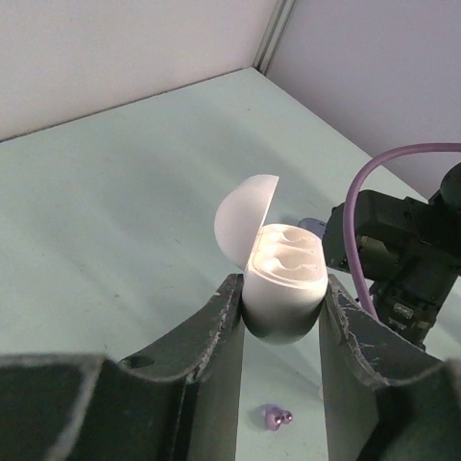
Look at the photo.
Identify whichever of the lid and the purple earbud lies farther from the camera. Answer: the purple earbud
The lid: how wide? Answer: 1.4 cm
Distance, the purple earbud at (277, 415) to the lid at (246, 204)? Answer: 35.2 cm
